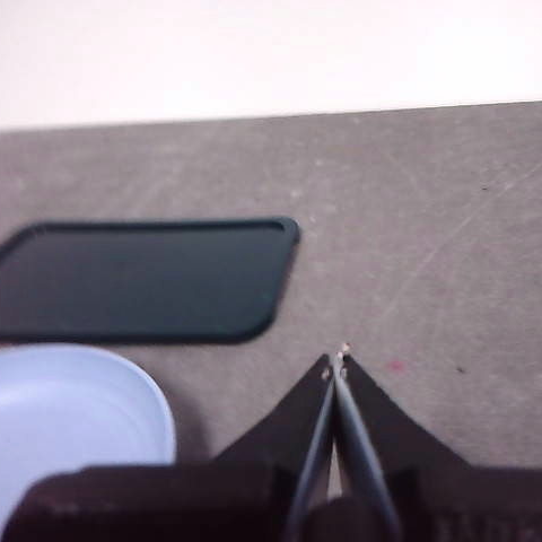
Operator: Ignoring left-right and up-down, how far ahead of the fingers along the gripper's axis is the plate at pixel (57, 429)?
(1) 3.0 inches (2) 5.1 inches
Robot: 2
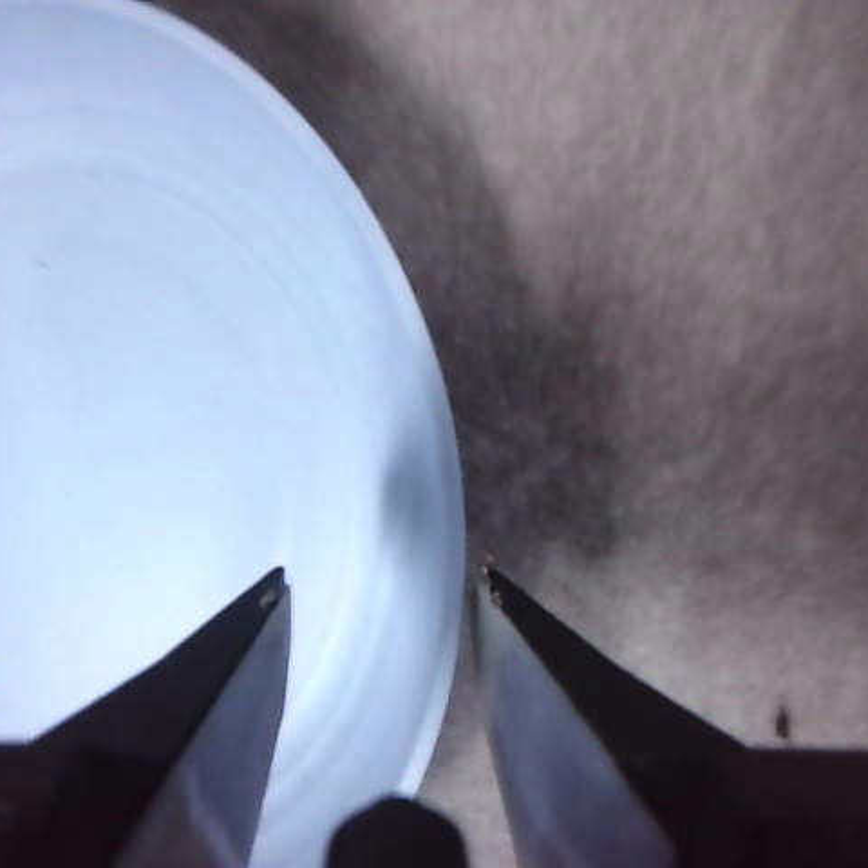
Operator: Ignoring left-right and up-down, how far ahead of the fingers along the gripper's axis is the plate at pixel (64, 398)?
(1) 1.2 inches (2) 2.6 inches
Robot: 2
